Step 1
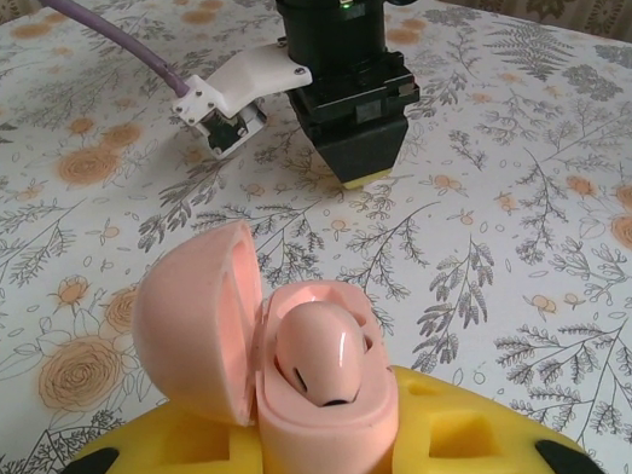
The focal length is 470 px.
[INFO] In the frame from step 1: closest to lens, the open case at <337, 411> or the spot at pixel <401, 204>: the open case at <337, 411>
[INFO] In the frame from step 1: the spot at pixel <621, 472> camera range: 8.5 in
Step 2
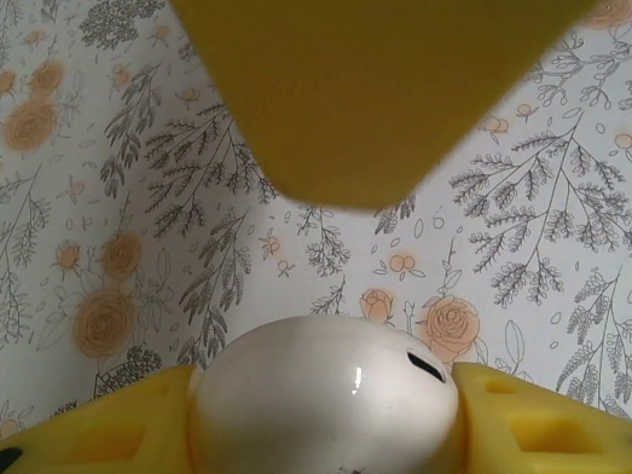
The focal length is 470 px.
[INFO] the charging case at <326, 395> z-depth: 2.7 in
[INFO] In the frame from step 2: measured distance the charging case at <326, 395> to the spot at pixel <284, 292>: 7.7 in
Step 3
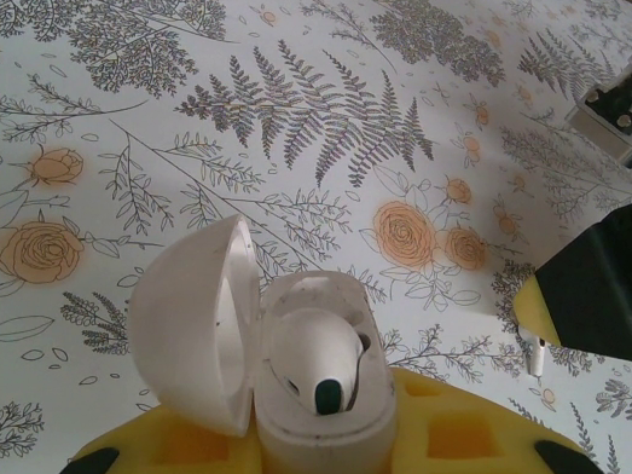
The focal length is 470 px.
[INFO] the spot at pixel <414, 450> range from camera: 2.4 in
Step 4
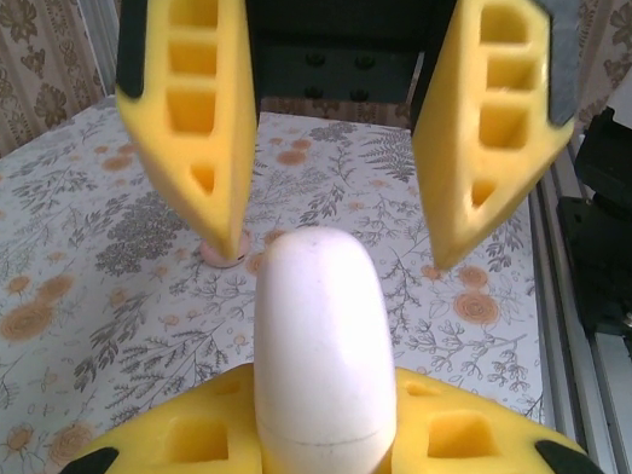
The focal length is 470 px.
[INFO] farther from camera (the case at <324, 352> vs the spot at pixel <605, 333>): the spot at pixel <605, 333>
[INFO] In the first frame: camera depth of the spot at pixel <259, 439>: 2.5 in
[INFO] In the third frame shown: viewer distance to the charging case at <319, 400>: 2.4 in
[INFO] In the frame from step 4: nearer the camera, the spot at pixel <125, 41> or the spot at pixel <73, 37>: the spot at pixel <125, 41>
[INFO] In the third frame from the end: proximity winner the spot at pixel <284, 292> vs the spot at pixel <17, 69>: the spot at pixel <284, 292>
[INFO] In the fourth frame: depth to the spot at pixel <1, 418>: 13.6 in
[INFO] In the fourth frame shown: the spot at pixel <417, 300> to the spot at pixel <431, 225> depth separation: 12.4 in
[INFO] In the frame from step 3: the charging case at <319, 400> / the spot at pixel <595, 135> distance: 8.7 in
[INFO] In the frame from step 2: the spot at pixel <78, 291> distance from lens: 11.5 in
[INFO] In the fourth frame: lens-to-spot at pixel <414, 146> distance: 5.7 in
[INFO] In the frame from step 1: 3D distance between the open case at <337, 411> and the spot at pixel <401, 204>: 11.2 in
